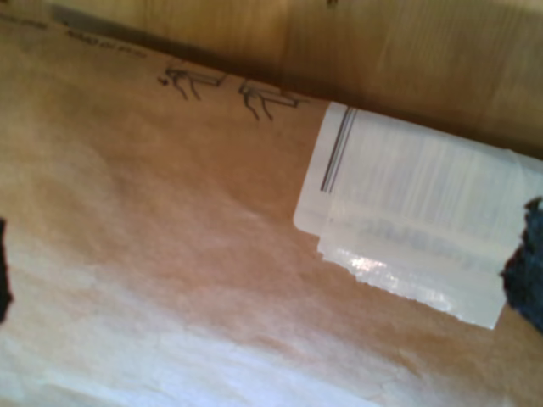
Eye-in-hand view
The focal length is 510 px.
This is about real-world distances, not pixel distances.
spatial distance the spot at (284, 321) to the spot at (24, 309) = 111 mm
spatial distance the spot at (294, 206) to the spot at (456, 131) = 105 mm
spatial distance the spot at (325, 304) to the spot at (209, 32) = 144 mm
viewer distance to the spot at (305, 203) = 140 mm
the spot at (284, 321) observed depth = 153 mm
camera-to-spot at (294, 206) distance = 141 mm
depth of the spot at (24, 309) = 202 mm
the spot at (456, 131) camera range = 213 mm
